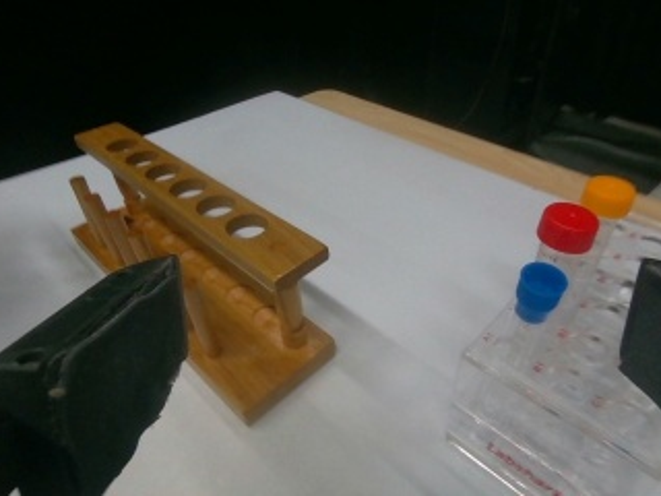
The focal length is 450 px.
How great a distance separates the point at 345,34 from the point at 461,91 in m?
0.457

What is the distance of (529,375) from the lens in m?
0.179

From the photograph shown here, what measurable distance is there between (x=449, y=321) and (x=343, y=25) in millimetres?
1501

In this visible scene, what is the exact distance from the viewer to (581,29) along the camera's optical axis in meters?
1.830

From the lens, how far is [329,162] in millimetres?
481

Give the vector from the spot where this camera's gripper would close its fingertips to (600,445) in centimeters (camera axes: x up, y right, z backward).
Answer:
(-6.7, 8.5, -4.9)

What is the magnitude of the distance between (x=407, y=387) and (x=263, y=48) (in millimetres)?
1185

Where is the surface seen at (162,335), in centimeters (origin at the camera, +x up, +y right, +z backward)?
(-1.5, -2.8, -7.8)

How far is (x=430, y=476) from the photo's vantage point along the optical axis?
0.218m

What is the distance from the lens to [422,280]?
330 mm

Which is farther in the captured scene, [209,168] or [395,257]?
[209,168]

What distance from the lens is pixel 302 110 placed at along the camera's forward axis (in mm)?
599

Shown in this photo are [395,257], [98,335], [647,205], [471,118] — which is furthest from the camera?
[471,118]

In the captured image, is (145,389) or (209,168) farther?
(209,168)

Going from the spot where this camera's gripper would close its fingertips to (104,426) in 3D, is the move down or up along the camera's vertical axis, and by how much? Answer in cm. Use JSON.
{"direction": "down", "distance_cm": 1.8}

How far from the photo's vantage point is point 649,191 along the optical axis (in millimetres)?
1511

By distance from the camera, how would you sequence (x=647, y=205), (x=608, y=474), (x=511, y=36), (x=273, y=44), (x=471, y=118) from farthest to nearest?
(x=471, y=118)
(x=511, y=36)
(x=273, y=44)
(x=647, y=205)
(x=608, y=474)

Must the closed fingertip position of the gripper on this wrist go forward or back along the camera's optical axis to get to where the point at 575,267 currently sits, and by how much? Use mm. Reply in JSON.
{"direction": "forward", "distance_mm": 61}

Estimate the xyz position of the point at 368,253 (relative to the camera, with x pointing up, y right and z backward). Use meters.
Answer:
(-0.004, 0.031, -0.358)

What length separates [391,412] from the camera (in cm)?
24.7

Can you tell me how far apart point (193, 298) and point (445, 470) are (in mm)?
154

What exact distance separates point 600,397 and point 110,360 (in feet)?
0.585

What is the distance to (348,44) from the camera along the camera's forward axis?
5.281 ft

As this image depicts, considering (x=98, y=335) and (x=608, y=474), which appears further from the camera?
(x=608, y=474)

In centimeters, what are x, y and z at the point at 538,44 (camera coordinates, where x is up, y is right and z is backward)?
(72.7, 74.2, -155.3)

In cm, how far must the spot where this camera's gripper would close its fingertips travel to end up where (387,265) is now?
23.5

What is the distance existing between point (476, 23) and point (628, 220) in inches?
55.36
